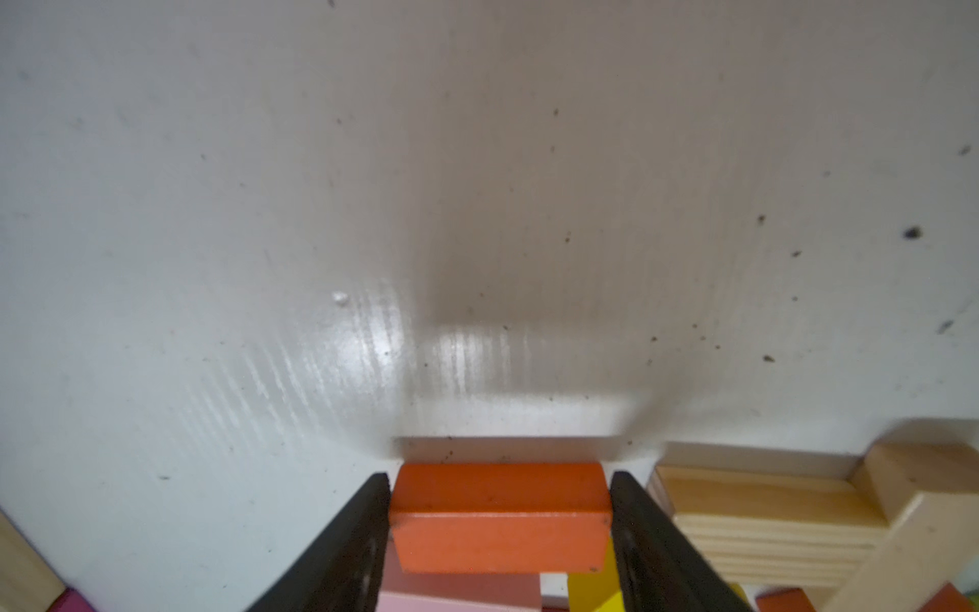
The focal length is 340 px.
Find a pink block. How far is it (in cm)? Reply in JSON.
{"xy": [409, 591], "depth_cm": 10.8}
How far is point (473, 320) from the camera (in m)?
0.085
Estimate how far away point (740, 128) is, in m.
0.068
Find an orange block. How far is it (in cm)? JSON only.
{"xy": [477, 517], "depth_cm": 9.1}
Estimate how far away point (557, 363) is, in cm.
9.1
